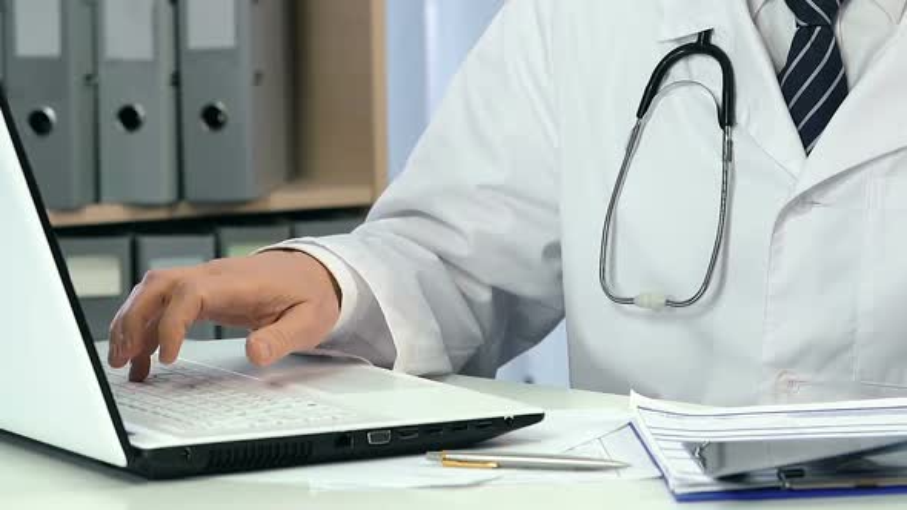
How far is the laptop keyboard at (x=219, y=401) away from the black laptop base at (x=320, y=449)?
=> About 0.12 meters
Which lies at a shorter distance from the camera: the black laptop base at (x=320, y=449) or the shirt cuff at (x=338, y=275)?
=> The black laptop base
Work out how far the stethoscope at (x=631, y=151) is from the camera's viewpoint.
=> About 1.97 meters
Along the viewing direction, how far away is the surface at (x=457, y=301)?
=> About 1.97 meters
